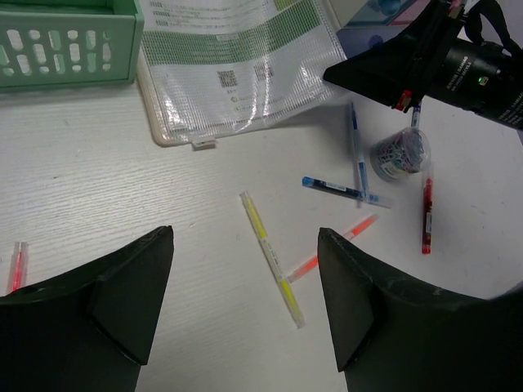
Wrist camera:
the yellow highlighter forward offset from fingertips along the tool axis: 84 millimetres
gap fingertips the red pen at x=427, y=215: 393 millimetres
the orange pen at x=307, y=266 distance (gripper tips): 225 millimetres
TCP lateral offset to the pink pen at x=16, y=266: left: 180 millimetres
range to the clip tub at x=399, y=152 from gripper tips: 326 millimetres
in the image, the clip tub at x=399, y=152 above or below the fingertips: above
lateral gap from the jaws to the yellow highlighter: right: 20 millimetres
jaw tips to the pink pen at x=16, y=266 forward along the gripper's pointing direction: 32 millimetres
